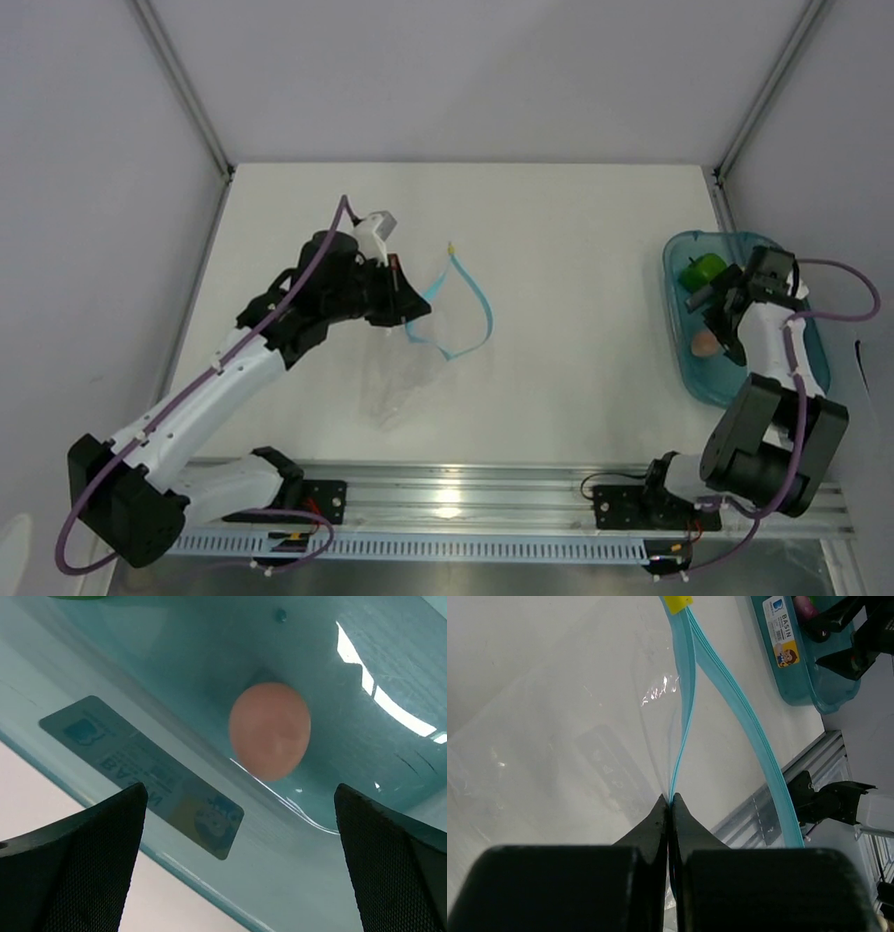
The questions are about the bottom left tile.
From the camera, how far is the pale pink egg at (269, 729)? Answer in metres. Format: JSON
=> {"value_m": 0.172}
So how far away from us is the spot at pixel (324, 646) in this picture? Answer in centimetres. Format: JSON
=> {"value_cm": 17.7}
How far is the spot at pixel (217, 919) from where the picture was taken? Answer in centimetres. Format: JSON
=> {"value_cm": 28.3}
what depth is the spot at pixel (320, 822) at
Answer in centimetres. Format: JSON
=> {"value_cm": 22.1}
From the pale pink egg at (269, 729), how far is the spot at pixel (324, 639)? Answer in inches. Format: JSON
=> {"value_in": 2.4}
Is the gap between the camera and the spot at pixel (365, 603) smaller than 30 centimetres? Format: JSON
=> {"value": true}
